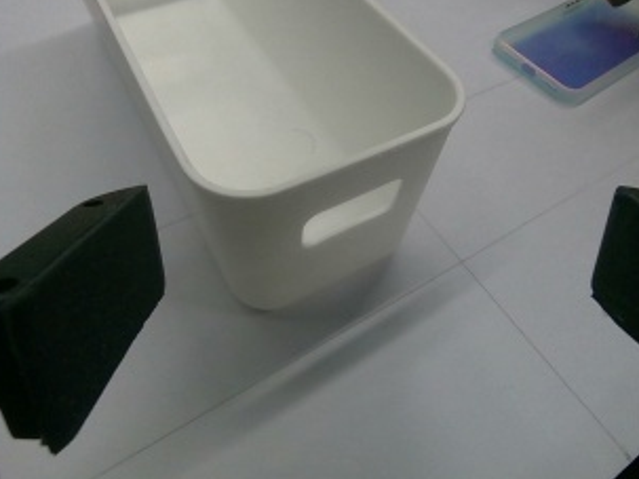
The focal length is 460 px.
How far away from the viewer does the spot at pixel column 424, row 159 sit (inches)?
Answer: Around 6 inches.
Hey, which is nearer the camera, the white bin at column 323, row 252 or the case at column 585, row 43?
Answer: The white bin, I think.
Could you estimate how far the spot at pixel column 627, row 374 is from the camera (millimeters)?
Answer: 196 millimeters from the camera.
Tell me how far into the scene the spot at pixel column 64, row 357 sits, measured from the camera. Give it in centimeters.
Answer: It's 7 centimeters away.
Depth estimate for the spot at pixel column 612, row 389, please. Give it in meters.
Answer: It's roughly 0.19 meters from the lens.
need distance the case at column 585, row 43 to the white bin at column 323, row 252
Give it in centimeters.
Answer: I get 29 centimeters.
